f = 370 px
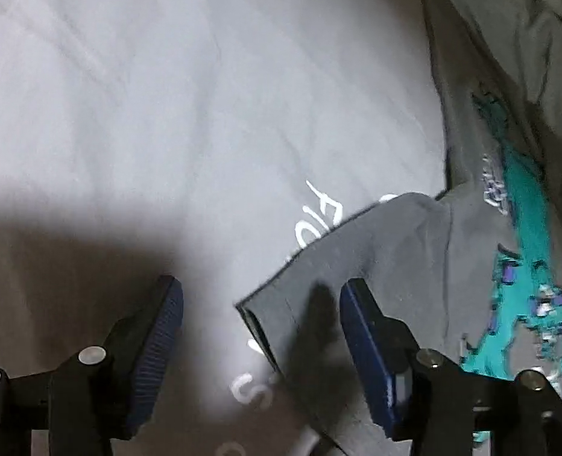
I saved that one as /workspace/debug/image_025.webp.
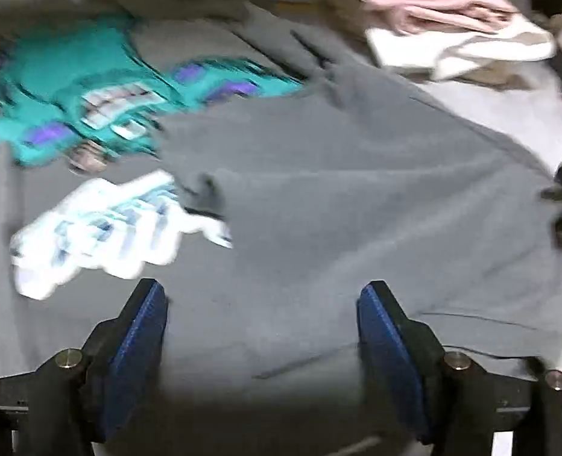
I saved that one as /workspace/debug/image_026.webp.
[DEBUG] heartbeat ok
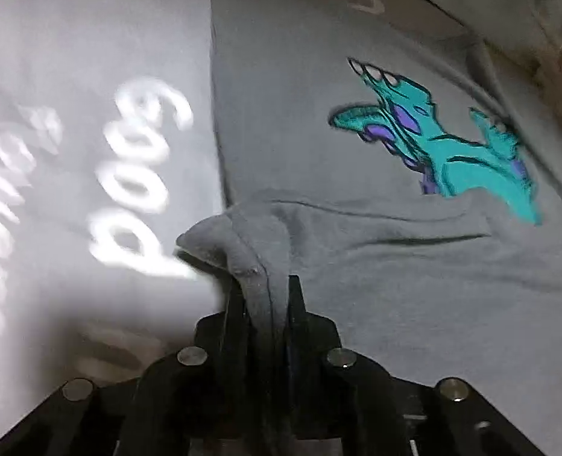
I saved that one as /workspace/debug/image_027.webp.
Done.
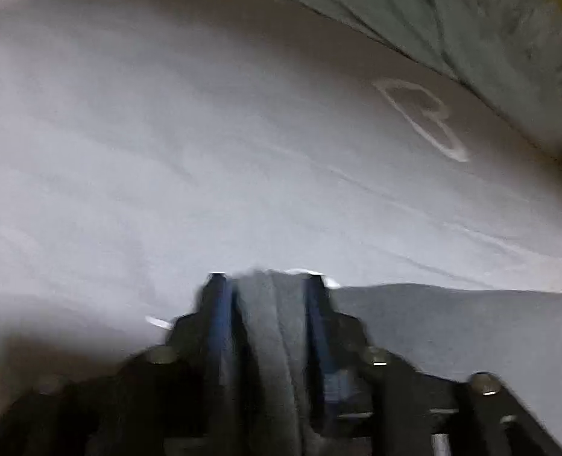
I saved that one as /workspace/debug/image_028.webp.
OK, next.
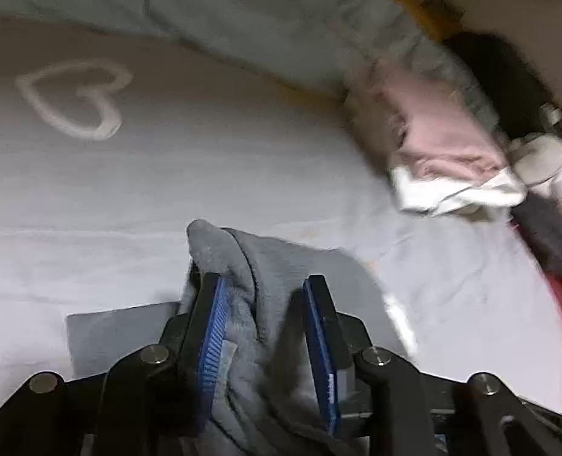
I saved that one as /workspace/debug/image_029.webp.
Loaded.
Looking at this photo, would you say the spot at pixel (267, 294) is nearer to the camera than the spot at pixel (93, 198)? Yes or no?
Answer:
Yes
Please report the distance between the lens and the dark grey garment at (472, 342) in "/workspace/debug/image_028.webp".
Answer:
17.0cm
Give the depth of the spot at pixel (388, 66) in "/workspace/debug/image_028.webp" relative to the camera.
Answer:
39.9cm
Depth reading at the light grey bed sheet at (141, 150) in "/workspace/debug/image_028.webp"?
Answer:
15.3cm
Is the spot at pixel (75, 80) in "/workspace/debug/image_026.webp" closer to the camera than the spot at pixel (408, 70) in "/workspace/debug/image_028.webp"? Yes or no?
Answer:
Yes
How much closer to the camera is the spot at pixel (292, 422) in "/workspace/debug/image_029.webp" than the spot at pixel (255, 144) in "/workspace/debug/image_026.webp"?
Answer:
8.0cm
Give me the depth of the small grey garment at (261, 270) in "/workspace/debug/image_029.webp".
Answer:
13.7cm
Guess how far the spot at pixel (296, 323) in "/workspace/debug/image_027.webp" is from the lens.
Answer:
10.0cm
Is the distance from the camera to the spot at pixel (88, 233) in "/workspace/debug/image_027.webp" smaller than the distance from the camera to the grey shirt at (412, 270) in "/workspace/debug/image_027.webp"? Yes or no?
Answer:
Yes
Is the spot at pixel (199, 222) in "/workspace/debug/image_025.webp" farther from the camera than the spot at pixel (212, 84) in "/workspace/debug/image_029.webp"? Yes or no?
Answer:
No
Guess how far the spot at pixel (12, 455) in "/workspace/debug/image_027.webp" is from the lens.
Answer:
4.7cm
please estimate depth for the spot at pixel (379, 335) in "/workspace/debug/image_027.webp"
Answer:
14.4cm
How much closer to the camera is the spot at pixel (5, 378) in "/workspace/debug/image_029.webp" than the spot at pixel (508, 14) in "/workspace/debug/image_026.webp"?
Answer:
16.4cm
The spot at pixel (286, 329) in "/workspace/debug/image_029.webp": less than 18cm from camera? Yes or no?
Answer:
Yes
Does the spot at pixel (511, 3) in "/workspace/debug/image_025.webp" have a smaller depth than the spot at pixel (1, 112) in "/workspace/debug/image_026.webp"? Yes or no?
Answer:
No
